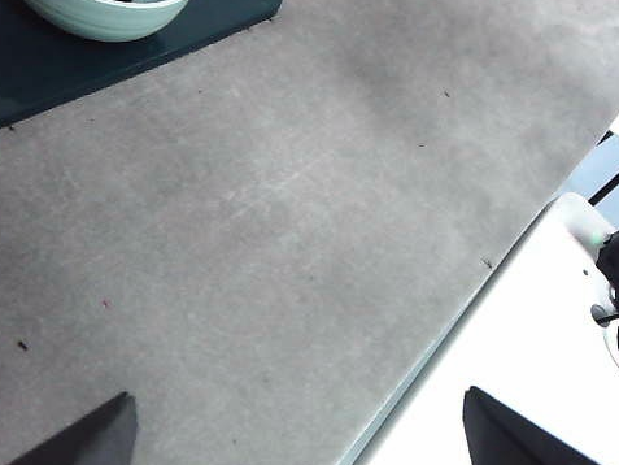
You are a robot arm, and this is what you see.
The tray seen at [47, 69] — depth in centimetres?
34.6
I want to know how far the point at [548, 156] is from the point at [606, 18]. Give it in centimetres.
30.0
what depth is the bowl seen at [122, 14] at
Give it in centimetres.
32.8
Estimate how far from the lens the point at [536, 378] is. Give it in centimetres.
41.4
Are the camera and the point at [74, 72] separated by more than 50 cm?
No.
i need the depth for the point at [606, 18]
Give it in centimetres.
73.5
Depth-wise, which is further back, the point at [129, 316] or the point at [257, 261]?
point at [257, 261]
